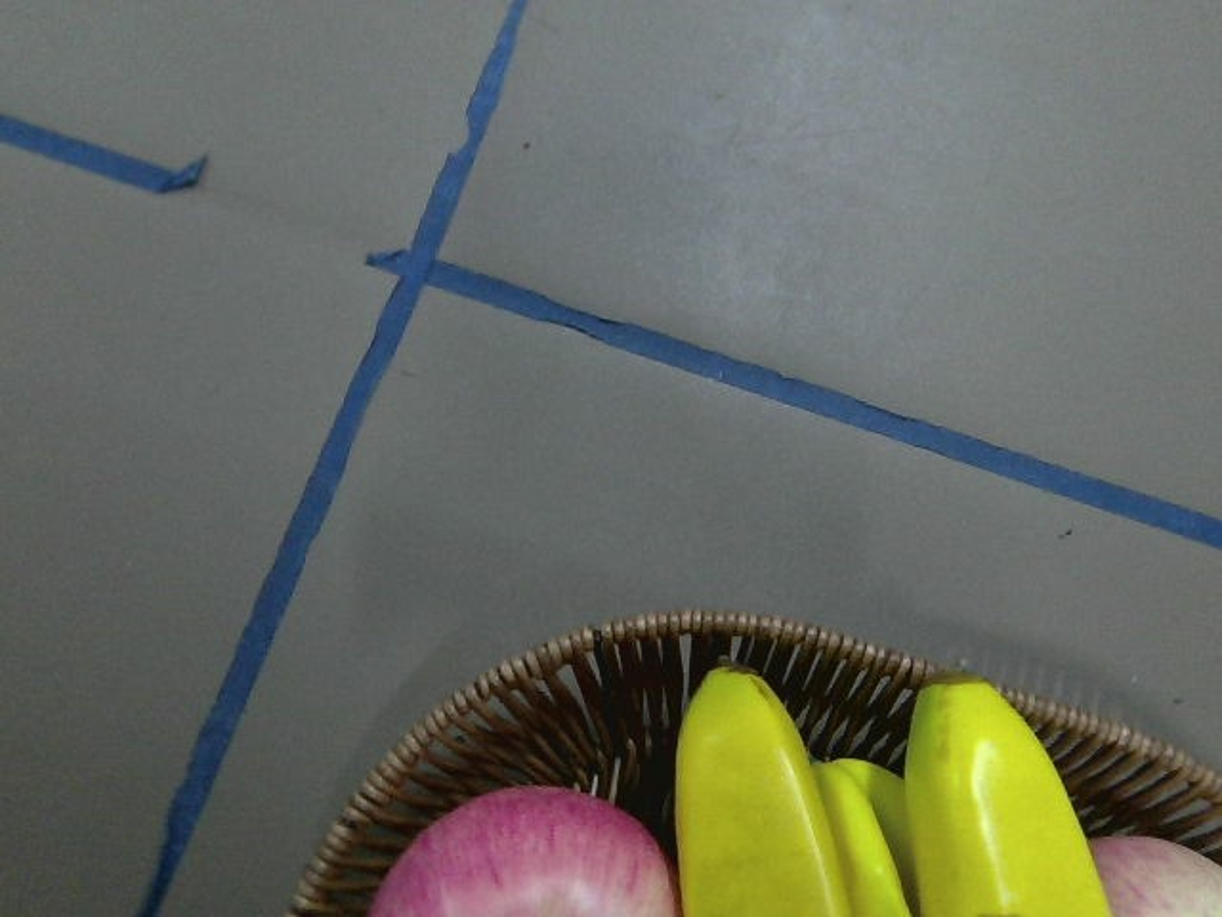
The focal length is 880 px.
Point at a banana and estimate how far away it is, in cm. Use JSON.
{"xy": [753, 831], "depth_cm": 19.8}
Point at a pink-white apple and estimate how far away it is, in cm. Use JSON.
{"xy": [1152, 877], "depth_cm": 21.8}
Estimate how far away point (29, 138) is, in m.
0.309
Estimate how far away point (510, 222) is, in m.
0.312
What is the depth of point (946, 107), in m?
0.329
